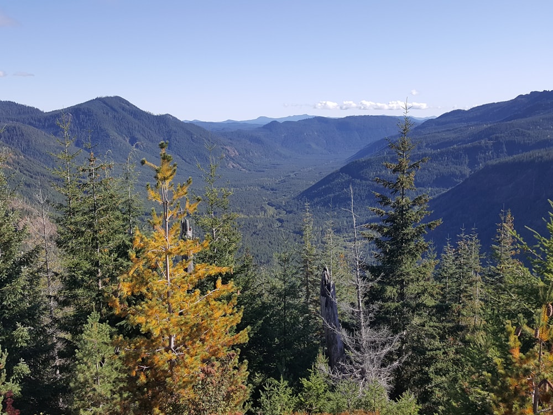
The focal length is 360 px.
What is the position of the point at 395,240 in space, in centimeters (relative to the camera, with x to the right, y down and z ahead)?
(578, 160, 1739)

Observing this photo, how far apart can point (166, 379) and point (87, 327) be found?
4329mm

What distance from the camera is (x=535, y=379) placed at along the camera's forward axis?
233 inches

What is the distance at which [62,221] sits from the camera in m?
16.4

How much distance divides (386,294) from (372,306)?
1617mm

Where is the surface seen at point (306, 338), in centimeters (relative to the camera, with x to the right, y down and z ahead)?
(168, 732, 1989)

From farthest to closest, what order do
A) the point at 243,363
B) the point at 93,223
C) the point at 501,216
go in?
the point at 501,216 > the point at 93,223 > the point at 243,363

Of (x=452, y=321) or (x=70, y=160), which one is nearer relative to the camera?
(x=70, y=160)

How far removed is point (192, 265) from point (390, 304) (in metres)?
9.16

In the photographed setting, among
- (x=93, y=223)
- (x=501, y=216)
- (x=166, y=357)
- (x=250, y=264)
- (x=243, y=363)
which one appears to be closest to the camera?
(x=166, y=357)

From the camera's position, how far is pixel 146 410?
1029 cm

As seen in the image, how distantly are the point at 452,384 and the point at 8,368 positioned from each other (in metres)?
19.1

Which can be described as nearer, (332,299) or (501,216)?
(332,299)

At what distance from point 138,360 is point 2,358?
7.18 meters

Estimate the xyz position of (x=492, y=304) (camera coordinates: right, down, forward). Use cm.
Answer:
(692, 310, 1141)

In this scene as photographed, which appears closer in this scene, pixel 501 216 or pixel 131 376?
pixel 131 376

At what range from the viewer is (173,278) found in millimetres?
10492

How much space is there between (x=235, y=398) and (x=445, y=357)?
1192cm

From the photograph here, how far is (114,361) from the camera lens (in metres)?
13.1

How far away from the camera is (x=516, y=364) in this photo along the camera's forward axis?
6.07 meters

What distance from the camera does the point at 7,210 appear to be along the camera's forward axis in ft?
61.6

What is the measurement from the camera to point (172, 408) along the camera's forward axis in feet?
32.7

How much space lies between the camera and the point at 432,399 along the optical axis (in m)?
16.9
